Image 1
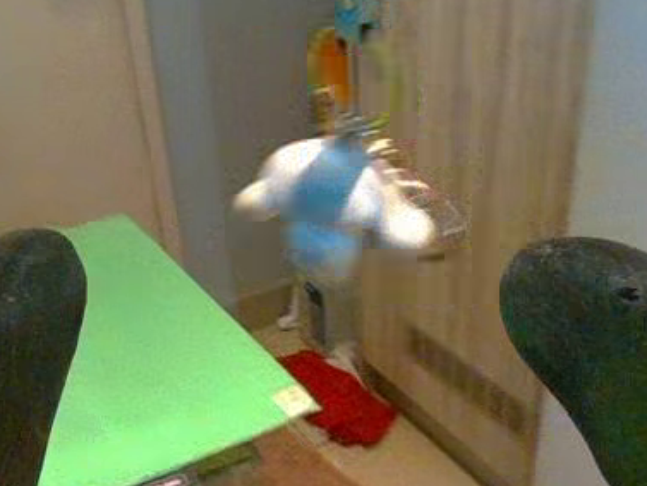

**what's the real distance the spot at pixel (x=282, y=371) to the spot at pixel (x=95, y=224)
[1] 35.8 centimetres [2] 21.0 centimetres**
1

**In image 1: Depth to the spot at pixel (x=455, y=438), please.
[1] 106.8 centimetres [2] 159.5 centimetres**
1

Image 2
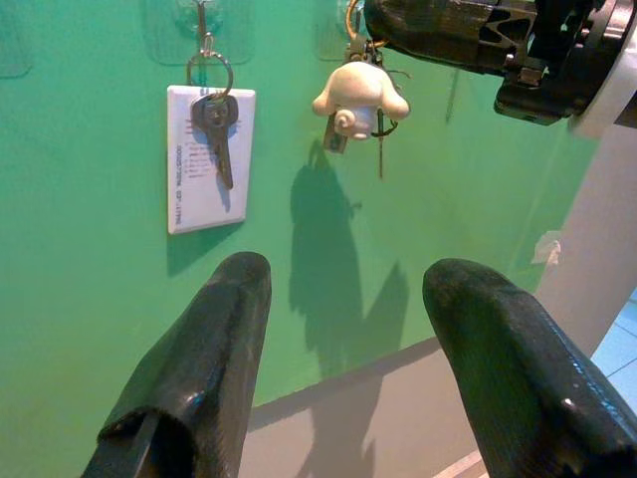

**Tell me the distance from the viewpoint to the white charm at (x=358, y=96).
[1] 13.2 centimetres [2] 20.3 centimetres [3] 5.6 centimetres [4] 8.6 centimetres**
2

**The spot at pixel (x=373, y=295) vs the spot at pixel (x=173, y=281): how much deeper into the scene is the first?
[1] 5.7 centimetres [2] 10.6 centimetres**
2

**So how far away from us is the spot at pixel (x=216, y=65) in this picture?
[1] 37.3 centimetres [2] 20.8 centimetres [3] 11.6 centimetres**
2

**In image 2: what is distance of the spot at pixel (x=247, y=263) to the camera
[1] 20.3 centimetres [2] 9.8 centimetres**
2

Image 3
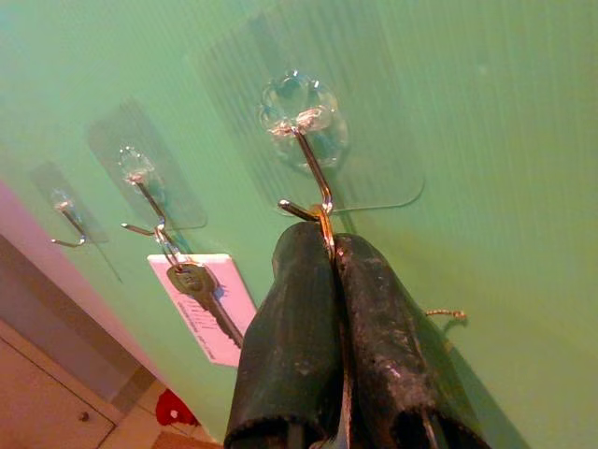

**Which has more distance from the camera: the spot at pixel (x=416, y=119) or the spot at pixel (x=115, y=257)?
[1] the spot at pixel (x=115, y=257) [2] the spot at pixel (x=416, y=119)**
1

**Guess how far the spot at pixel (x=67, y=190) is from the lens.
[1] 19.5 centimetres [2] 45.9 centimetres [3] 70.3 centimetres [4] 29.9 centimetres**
1

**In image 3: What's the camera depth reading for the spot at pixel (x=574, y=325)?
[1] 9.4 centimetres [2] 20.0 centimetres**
1

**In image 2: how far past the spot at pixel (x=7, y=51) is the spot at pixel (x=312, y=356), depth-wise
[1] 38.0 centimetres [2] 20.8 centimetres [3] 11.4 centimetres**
2

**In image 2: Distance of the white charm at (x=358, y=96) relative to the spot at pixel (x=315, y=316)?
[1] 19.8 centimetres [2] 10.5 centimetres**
1

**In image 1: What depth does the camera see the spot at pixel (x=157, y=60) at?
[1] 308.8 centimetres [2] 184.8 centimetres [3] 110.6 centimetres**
3

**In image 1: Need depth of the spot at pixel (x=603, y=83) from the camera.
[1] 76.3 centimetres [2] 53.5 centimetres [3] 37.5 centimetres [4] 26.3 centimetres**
2

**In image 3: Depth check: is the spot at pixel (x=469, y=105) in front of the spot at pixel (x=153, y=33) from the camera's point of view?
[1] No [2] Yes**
2

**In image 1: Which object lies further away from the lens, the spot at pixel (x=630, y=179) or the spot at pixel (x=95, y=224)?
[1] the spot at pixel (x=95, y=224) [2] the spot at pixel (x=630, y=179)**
1

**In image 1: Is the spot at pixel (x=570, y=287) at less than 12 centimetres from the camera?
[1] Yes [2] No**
1

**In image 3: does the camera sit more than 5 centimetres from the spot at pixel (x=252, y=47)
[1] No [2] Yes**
2

